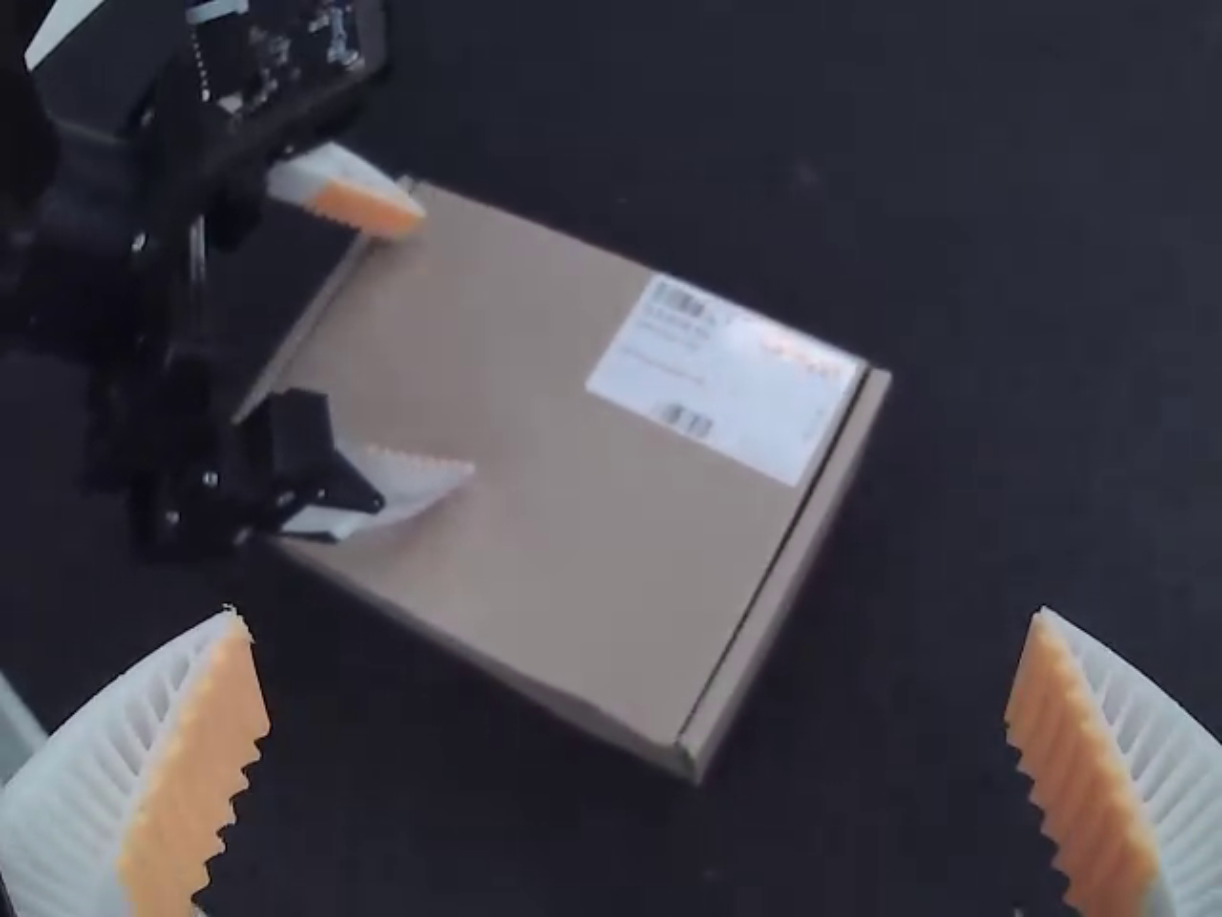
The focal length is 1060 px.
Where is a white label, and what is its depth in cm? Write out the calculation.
Pixel: (697, 363)
Edge pixels: (621, 328), (834, 427)
Size in the image = sqrt((834 - 621)**2 + (427 - 328)**2) = 235 px
Real size ~ 7.1 cm
Distance = focal length * real size / size in the image = 1060 * 7.1 / 235 = 32.0 cm
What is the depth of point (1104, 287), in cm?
41.9
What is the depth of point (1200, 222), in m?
0.431
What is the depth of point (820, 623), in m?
0.371
